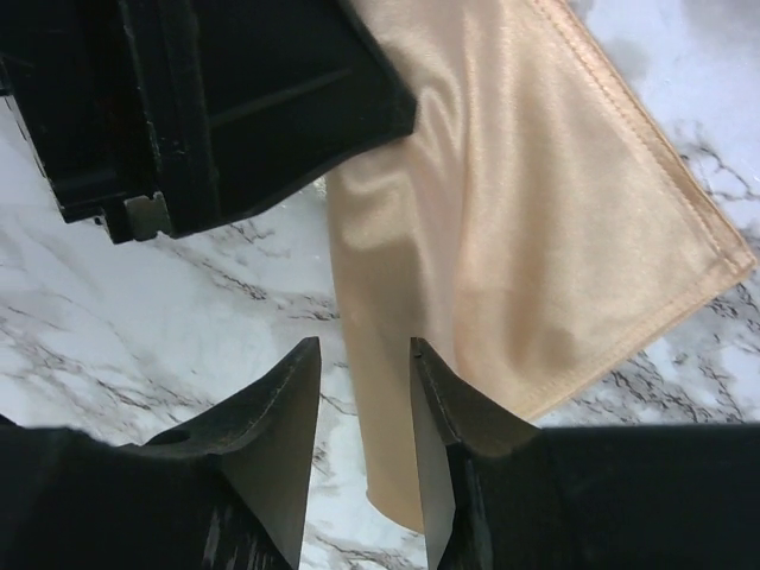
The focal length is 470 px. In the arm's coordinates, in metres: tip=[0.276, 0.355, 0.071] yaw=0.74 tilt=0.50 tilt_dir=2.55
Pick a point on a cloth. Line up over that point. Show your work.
Cloth: pixel (534, 234)
Where the gripper would land: (377, 307)
Gap right in the image ~ 0.060 m
Gap up in the image ~ 0.024 m
Image right, in the arm's axes = (cos(yaw), sin(yaw)) = (cos(0.74), sin(0.74)) = (0.738, 0.674)
Image up, in the arm's axes = (-sin(yaw), cos(yaw)) = (-0.674, 0.738)
Move = gap right * image right + gap up * image up = 0.060 * (0.738, 0.674) + 0.024 * (-0.674, 0.738) = (0.028, 0.058) m
Target = tip + move = (0.276, 0.355) + (0.028, 0.058) = (0.304, 0.413) m
Length of the move = sqrt(0.028**2 + 0.058**2) = 0.064 m
Lined up already (within 0.02 m)? 0.064 >= 0.02, so no
